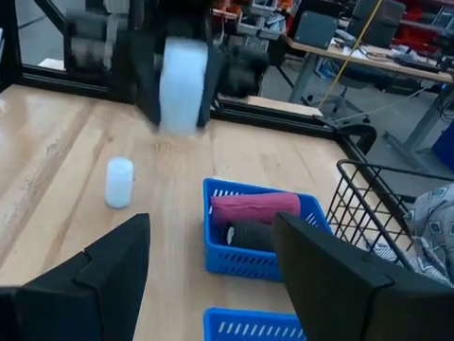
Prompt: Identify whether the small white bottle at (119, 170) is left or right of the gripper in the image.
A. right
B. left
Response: B

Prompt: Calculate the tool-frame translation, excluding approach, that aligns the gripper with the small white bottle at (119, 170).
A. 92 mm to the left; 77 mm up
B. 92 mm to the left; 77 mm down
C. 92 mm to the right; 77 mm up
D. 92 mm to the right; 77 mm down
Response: B

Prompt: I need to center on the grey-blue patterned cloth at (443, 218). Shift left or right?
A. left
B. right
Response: B

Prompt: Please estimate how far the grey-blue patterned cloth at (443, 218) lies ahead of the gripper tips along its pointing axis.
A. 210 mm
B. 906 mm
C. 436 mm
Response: A

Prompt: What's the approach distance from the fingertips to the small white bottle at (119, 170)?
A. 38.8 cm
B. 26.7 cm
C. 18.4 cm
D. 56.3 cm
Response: B

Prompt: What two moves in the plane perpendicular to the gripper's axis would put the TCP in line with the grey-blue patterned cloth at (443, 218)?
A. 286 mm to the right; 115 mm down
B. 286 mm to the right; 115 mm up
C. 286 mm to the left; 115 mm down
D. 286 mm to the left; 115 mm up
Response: A

